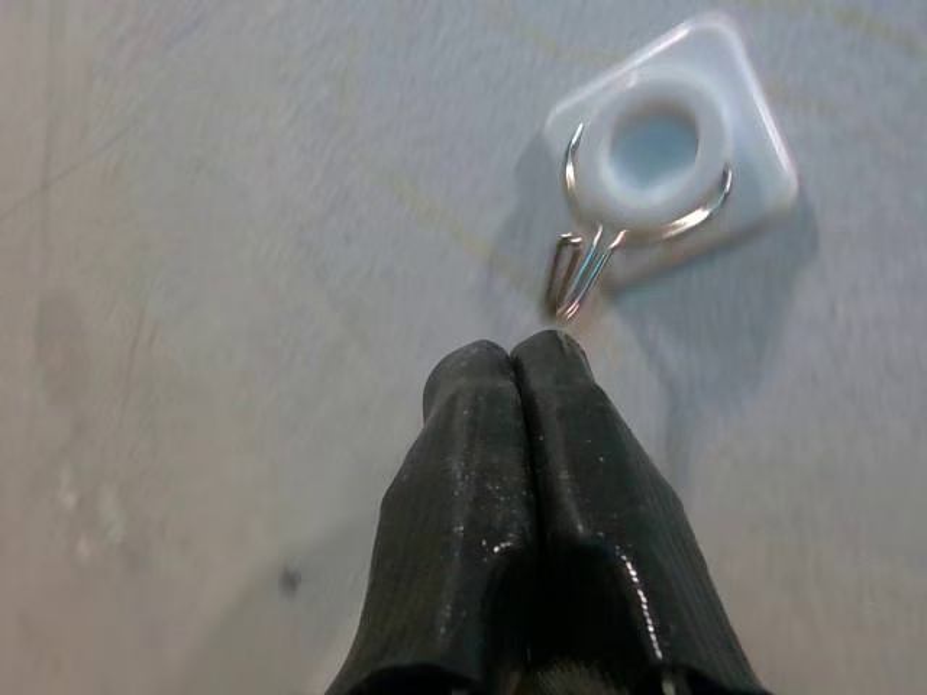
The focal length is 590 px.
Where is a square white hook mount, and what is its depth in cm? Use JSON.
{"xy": [671, 158], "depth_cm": 11.2}
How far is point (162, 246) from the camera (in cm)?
21.4
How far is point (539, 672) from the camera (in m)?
0.063
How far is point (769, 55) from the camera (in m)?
0.106
